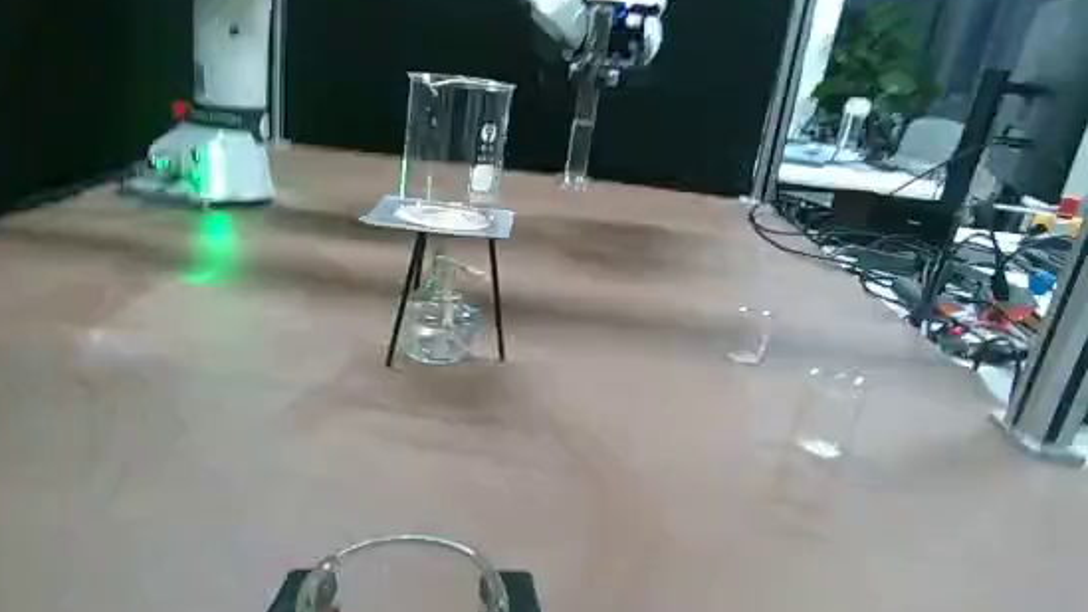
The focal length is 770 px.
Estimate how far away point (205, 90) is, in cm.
114.7
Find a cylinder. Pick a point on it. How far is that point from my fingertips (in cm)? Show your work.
Where the fingertips would meet: pixel (414, 606), depth ≈ 15.6 cm
Cylinder: pixel (460, 115), depth ≈ 62.0 cm
Ahead = object depth − fingertip depth = 62.0 − 15.6 = 46.4 cm
Right of the fingertips ≈ 1.2 cm
Down from the fingertips ≈ -23.4 cm
Distance = √(ahead² + right² + down²) = √(46.4² + 1.2² + (-23.4)²) = 52.0 cm
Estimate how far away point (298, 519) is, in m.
0.460
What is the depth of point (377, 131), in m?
1.826
